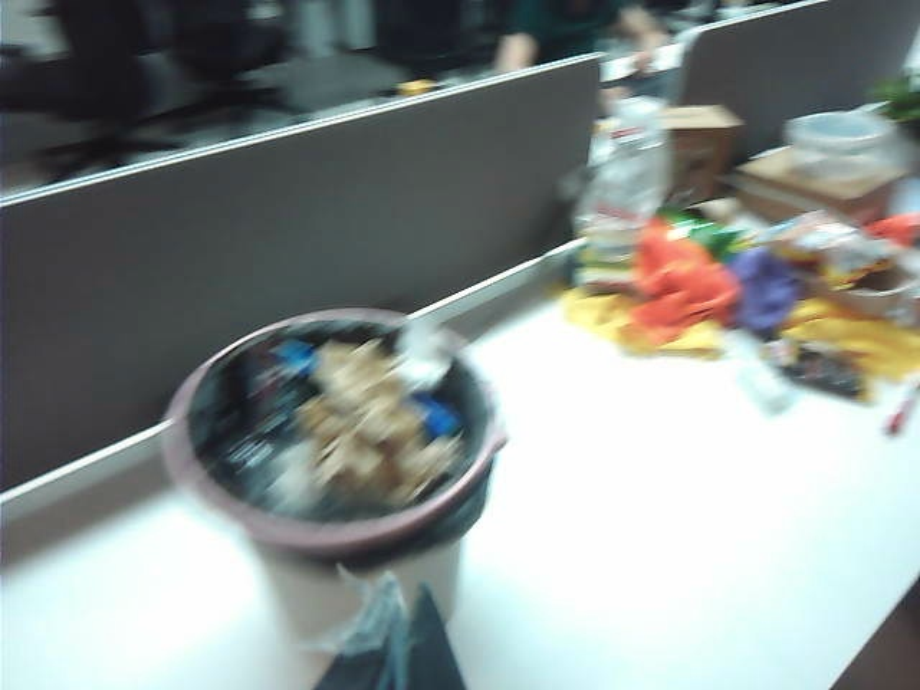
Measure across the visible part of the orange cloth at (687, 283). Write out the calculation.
Real size ≈ 16.4 cm
Endpoints: (636, 278), (739, 289)
Size in the image = √((739 − 636)² + (289 − 278)²) = 104 px
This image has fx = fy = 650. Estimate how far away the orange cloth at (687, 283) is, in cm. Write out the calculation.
Distance from the camera = focal length × real size / size in the image = 650 × 16.4 / 104 = 102.5 cm
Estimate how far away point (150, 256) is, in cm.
68.7
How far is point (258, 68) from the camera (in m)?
3.25
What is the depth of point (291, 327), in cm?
59.0
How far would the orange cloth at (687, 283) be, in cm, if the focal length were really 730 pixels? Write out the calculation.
Distance from the camera = focal length × real size / size in the image = 730 × 16.4 / 104 = 115.1 cm
